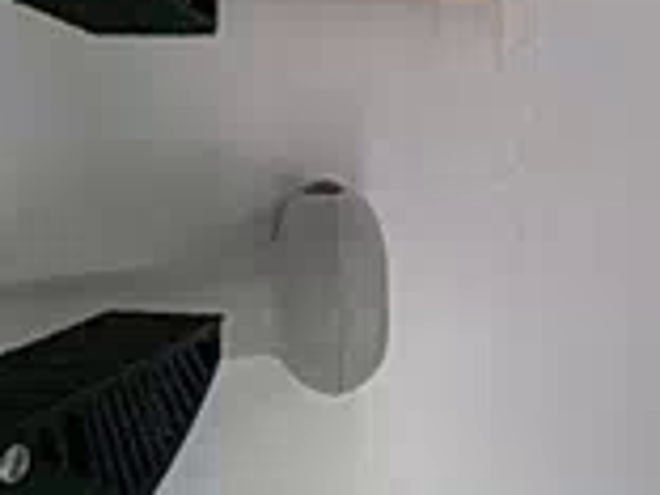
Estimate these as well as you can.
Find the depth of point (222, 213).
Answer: I'd estimate 33.9 centimetres.
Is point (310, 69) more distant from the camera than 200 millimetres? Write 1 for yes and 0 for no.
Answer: 1
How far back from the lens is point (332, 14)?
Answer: Somewhere near 35.2 centimetres.
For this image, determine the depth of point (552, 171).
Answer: Around 42.3 centimetres.
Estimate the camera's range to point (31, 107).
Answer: It's about 30.2 centimetres away.
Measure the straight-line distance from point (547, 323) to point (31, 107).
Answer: Roughly 24.4 centimetres in a straight line.
